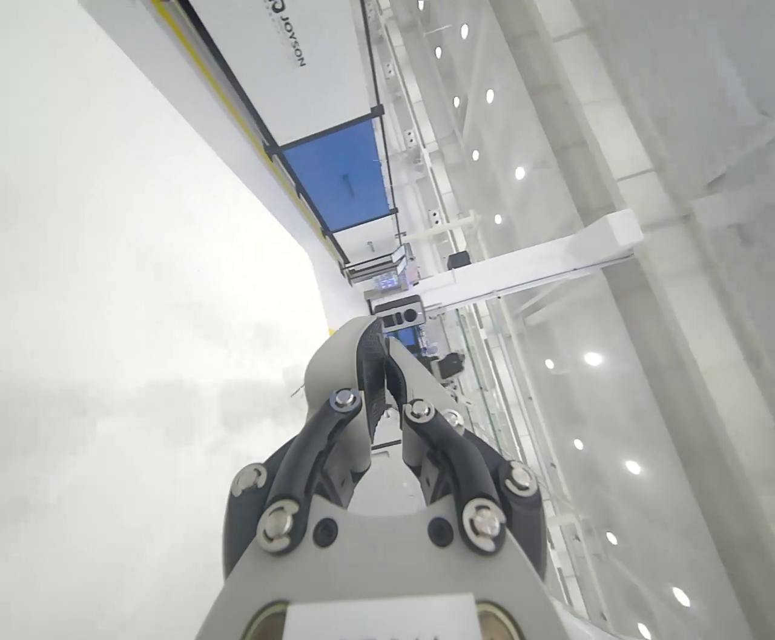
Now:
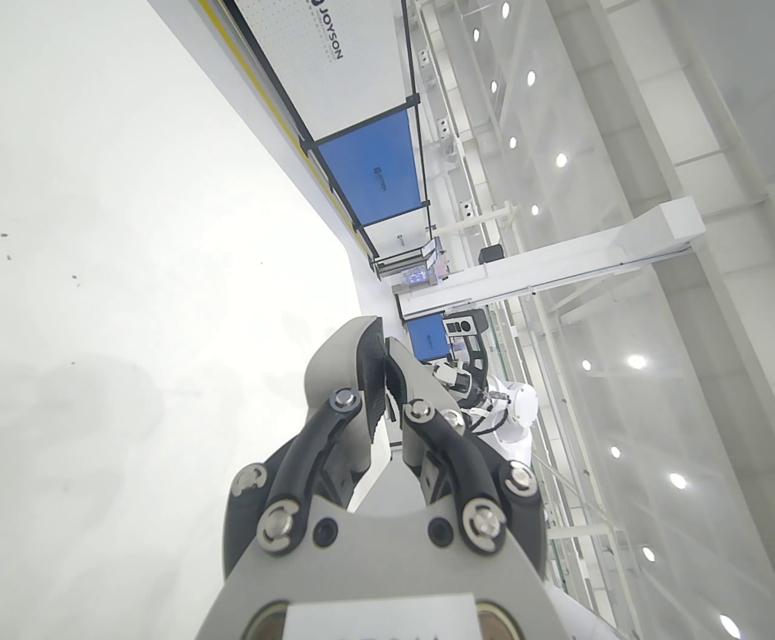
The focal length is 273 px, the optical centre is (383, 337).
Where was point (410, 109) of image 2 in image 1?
[375, 119]
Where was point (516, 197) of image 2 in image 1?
[480, 207]
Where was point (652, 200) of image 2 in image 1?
[600, 211]
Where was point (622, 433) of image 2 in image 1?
[583, 426]
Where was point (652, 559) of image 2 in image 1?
[615, 542]
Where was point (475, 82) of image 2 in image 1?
[439, 97]
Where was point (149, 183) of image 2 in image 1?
[87, 193]
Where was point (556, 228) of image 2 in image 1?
[518, 236]
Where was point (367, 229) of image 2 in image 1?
[336, 235]
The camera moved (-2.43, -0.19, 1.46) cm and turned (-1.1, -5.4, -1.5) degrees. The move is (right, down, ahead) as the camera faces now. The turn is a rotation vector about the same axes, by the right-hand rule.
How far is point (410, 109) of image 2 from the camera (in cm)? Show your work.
In image 1: (375, 119)
Lens distortion: small
Corrected for the turn = (375, 119) rotated by (1.1, 5.4, 1.5) degrees = (407, 110)
Disparity in x = 407 - 410 = -3 px, too small to triangulate
Estimated depth ≈ 201.2 cm
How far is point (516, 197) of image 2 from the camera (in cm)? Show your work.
In image 1: (480, 207)
Lens distortion: small
Corrected for the turn = (480, 207) rotated by (1.1, 5.4, 1.5) degrees = (515, 198)
Disparity in x = 515 - 516 = -1 px, too small to triangulate
Estimated depth ≈ 444.3 cm
